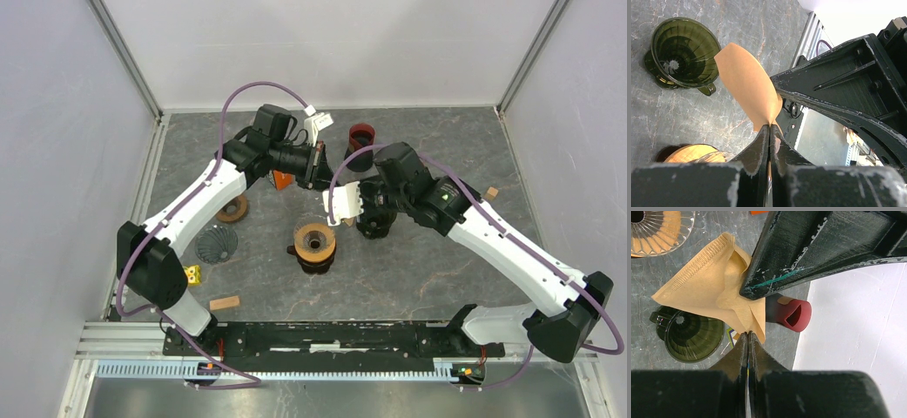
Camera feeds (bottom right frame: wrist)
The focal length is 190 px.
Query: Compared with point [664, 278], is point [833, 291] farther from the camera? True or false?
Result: true
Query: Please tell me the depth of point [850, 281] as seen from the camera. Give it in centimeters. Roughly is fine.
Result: The estimated depth of point [850, 281] from the camera is 59 cm.
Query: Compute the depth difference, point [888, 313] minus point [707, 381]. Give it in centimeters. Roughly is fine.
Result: Seen from the camera, point [888, 313] lies further off than point [707, 381] by about 50 cm.
